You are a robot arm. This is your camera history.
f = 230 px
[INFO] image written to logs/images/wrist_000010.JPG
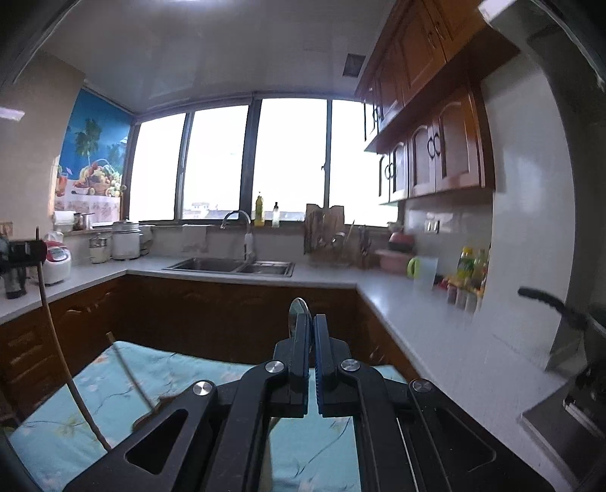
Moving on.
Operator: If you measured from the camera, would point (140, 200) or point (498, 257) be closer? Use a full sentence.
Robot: Of point (140, 200) and point (498, 257), nearest the camera position is point (498, 257).
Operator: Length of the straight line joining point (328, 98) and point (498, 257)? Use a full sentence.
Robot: As the crow flies, point (328, 98) to point (498, 257) is 6.2 ft.
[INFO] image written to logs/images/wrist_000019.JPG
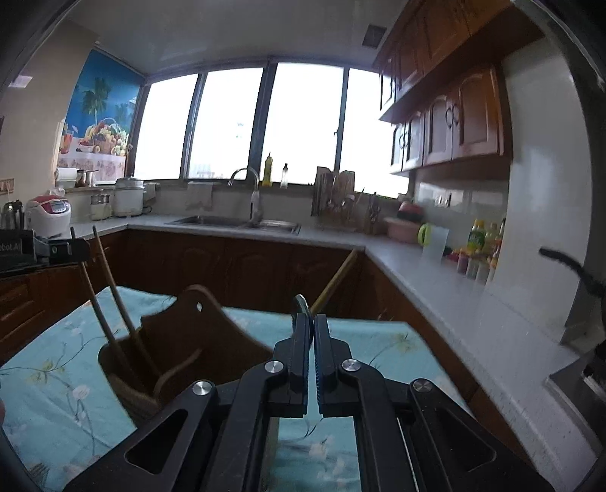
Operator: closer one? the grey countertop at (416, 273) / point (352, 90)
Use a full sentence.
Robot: The grey countertop at (416, 273) and point (352, 90) differ in depth, and the closer of them is the grey countertop at (416, 273).
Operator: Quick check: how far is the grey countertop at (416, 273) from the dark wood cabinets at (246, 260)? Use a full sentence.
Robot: The vector from the grey countertop at (416, 273) to the dark wood cabinets at (246, 260) has a length of 2.7 ft.
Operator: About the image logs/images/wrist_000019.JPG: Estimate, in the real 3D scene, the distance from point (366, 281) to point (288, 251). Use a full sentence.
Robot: Point (366, 281) and point (288, 251) sit about 1.3 ft from each other.
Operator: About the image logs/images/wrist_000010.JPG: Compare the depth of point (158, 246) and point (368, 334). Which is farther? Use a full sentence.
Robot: Of the pair point (158, 246) and point (368, 334), the one farther out is point (158, 246).
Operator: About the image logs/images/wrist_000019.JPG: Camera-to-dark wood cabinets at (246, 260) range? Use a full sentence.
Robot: The camera is separated from the dark wood cabinets at (246, 260) by 3.9 ft.
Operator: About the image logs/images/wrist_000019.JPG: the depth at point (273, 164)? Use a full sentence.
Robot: Looking through the camera, point (273, 164) is about 5.4 ft away.
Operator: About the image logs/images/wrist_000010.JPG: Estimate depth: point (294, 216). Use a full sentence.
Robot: The z-distance from the camera to point (294, 216) is 6.0 ft.
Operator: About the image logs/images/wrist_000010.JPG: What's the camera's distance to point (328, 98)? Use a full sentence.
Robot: The range from the camera to point (328, 98) is 5.6 ft.
